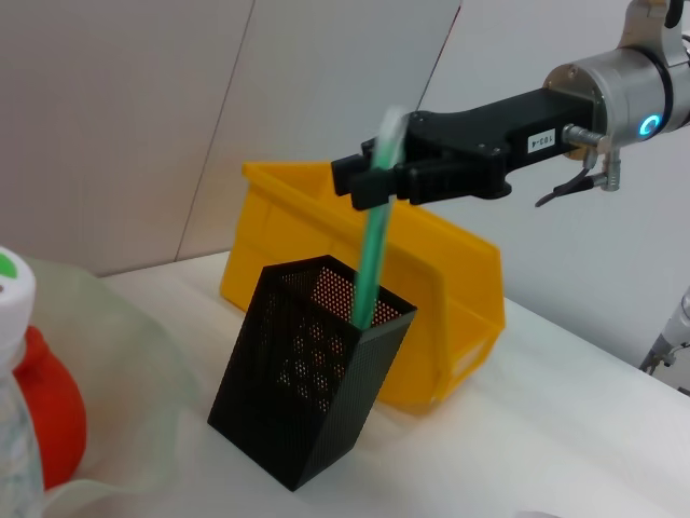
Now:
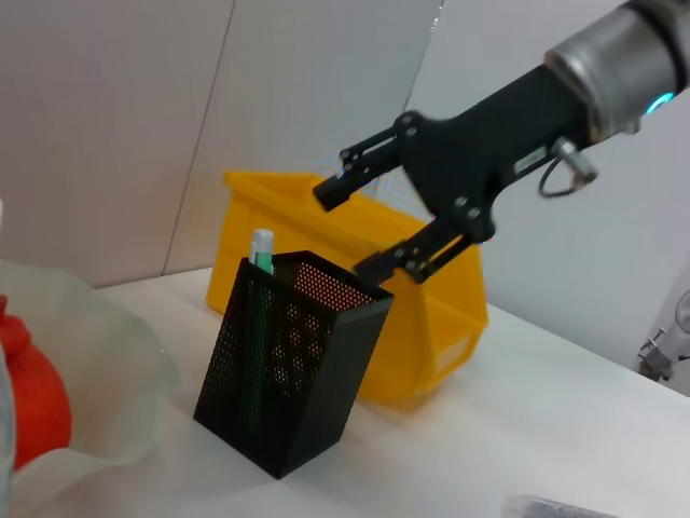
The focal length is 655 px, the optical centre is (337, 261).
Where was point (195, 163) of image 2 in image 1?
[213, 150]
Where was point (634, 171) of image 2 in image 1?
[660, 167]
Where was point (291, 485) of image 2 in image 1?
[307, 498]
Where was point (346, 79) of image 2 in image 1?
[369, 62]
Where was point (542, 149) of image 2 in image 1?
moved
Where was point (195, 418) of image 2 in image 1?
[209, 422]
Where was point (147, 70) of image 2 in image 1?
[168, 57]
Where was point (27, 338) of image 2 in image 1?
[45, 348]
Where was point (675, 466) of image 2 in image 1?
[686, 476]
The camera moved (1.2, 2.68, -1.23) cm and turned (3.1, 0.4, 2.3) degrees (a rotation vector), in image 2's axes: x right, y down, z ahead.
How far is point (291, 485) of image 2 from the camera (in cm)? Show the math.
In image 1: (307, 498)
Lens distortion: small
Corrected for the turn = (307, 498) rotated by (-3.1, -0.4, -2.3) degrees = (312, 540)
Parallax in y = 540 - 485 = 55 px
Pixels from centre = 540 - 261 = 279 px
Depth = (focal length * move down - pixels from centre * move ahead) / parallax = (655 * 2.68 - 279 * (-1.23)) / 55 = (1755.4 - (-343.17)) / 55 = 2098.57 / 55 = 38.2 cm
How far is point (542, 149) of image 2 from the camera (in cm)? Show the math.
In image 1: it moved, so can't triangulate
Depth: about 32.8 cm
